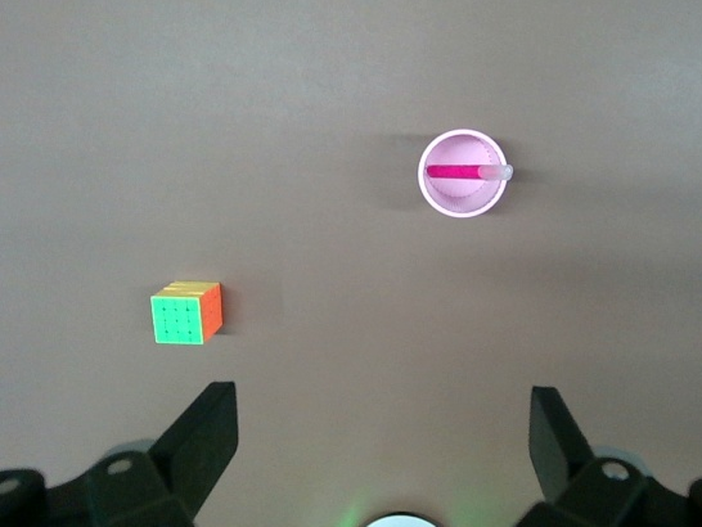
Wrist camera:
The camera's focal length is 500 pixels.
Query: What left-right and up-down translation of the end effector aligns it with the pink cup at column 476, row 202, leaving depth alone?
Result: right 7.7 cm / up 5.2 cm
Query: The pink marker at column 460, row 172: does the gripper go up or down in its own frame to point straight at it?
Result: up
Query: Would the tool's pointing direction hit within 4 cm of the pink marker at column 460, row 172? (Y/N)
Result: N
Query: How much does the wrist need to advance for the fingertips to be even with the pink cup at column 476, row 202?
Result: 39.4 cm
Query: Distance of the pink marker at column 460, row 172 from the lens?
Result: 54.8 cm
